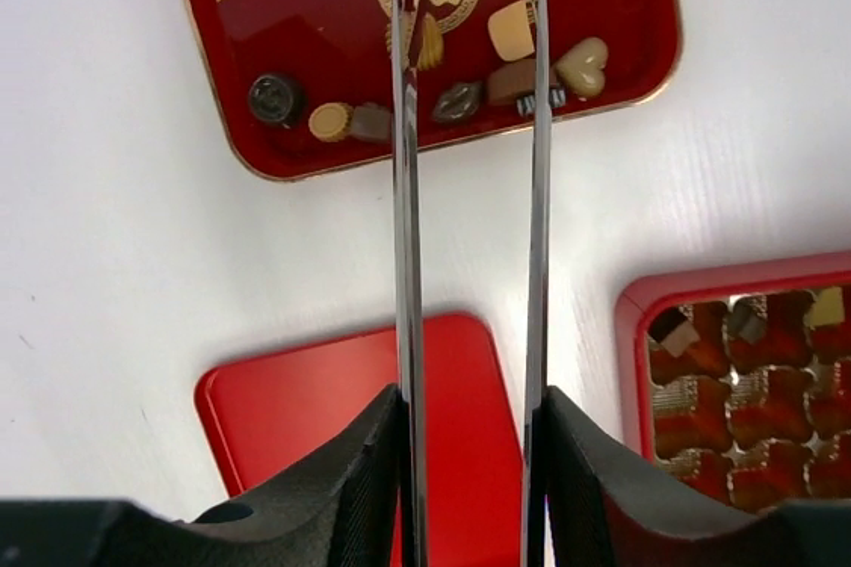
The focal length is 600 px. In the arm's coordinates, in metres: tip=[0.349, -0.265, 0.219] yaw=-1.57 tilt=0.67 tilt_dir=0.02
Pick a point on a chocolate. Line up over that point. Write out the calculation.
Chocolate: at (510, 30)
Going straight down, the gripper lands at: (480, 290)
Error right in the picture ≈ 0.016 m
Error up in the picture ≈ 0.135 m
Picture right, in the arm's axes = (cos(yaw), sin(yaw)) = (cos(-1.57), sin(-1.57)) = (0.001, -1.000)
Picture up, in the arm's axes = (-sin(yaw), cos(yaw)) = (1.000, 0.001)
Move = error right × picture right + error up × picture up = 0.016 × (0.001, -1.000) + 0.135 × (1.000, 0.001) = (0.135, -0.016) m
Goal = tip + move = (0.349, -0.265) + (0.135, -0.016) = (0.484, -0.281) m
Distance to move = √(0.135² + (-0.016)²) = 0.136 m
Lined up before the move (within 0.02 m)? 0.136 ≥ 0.02, so no
